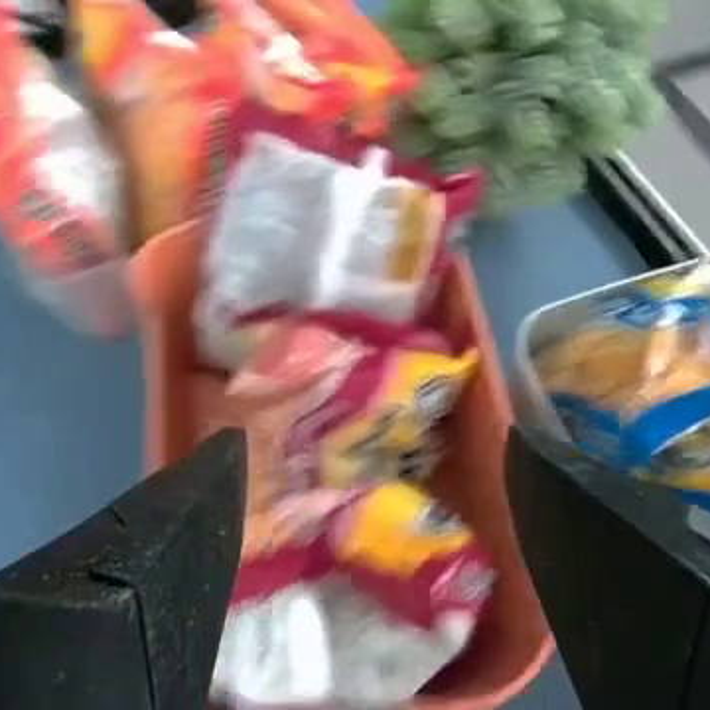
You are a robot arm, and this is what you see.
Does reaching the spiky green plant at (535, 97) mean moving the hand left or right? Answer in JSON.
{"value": "right"}
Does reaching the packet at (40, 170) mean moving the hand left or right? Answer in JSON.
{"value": "left"}
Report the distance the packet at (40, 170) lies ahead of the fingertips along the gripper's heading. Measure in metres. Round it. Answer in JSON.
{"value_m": 0.18}
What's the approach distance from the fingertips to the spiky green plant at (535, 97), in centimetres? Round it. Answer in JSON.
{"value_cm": 22}
